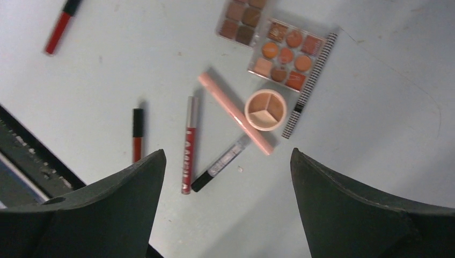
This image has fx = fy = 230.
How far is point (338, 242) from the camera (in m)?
0.08
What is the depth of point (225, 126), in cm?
30.0
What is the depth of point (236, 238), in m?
0.33
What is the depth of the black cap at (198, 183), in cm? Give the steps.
Physical size: about 3.2 cm
Endpoints: (192, 189), (209, 174)
Size in the image = sqrt((209 - 192)^2 + (189 - 174)^2) = 23 px
Depth = focal length * physical size / size in the image = 230 * 3.2 / 23 = 32.0 cm
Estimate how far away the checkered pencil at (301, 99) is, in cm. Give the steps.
Physical size: about 13.2 cm
Endpoints: (284, 137), (334, 33)
Size in the image = sqrt((334 - 284)^2 + (137 - 33)^2) = 115 px
Depth = focal length * physical size / size in the image = 230 * 13.2 / 115 = 26.4 cm
